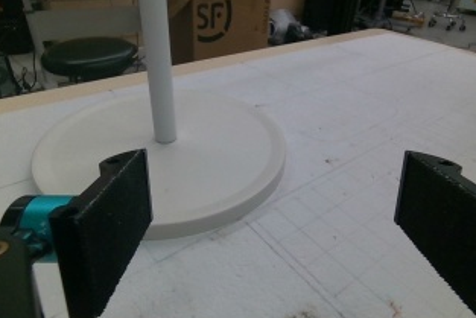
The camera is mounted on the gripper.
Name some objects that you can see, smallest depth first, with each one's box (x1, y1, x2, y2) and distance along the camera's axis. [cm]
1. white round base stand: [32, 91, 286, 239]; 27.7 cm
2. black round stool: [41, 37, 137, 82]; 98.9 cm

